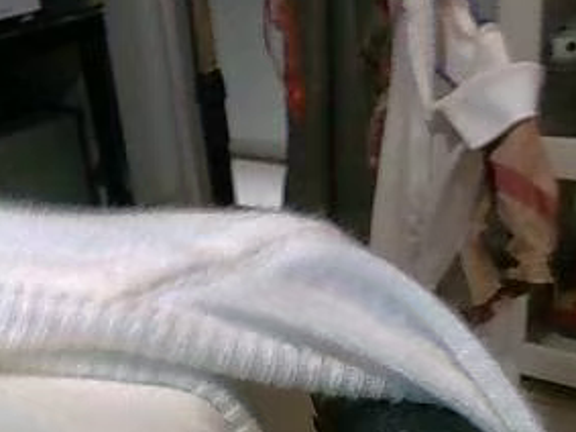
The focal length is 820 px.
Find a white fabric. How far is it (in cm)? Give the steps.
Pixel: (448, 162)
Endpoints: (448, 267), (466, 3)
Span in pixels = sqrt((466 - 448)^2 + (267 - 3)^2) = 265 px
Physical span ≈ 21.6 cm
Depth = focal length * physical span / span in pixels = 820 * 21.6 / 265 = 66.8 cm
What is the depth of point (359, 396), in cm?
7.3
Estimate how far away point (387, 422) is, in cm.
7.0
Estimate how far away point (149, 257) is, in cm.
7.3
